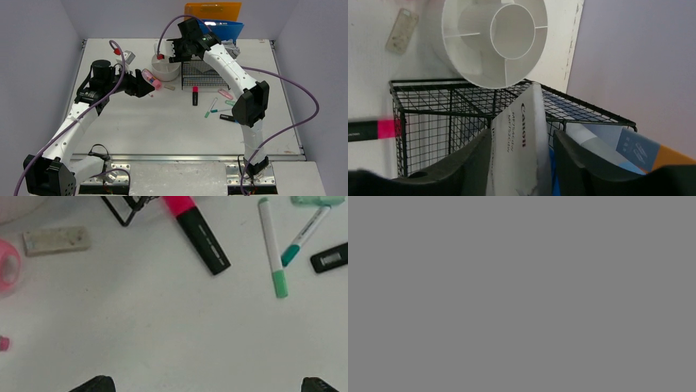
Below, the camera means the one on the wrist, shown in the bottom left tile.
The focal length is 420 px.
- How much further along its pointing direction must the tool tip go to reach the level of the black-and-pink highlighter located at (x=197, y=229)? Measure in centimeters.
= 27.7
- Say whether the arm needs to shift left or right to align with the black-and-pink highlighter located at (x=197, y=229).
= left
